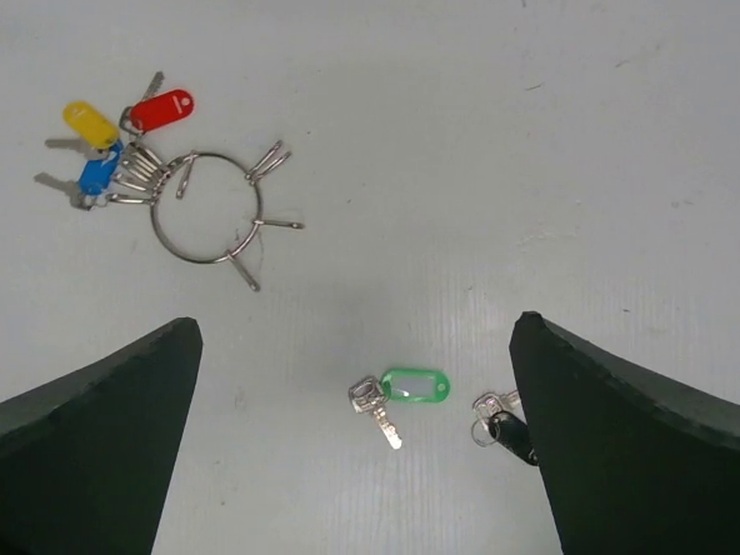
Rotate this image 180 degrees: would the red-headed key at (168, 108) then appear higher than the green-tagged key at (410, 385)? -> No
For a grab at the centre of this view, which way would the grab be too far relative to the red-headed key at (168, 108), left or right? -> Right
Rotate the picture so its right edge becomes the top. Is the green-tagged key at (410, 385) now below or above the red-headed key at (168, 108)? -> Above
